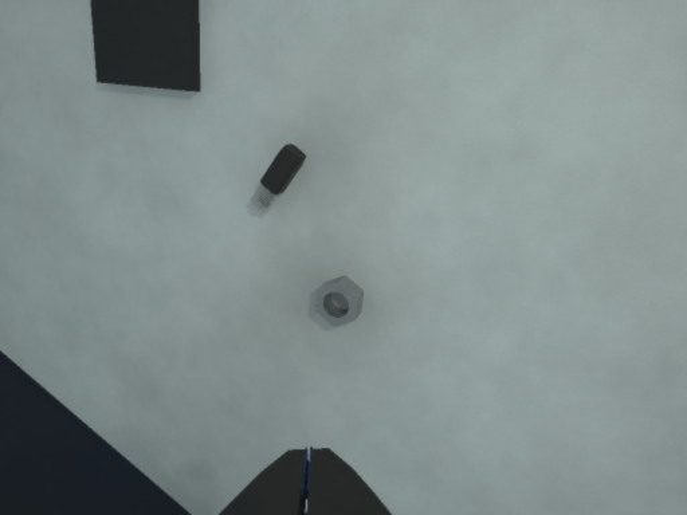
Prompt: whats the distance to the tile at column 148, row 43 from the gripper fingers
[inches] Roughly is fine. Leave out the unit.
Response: 11

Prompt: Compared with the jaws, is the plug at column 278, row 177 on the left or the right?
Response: left

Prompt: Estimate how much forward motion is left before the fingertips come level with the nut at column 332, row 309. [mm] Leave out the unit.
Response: 186

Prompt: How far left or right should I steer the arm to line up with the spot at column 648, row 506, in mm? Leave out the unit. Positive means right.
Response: 187

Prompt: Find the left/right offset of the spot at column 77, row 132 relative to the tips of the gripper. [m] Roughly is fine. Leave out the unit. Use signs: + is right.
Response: -0.17

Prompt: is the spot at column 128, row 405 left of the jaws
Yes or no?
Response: yes

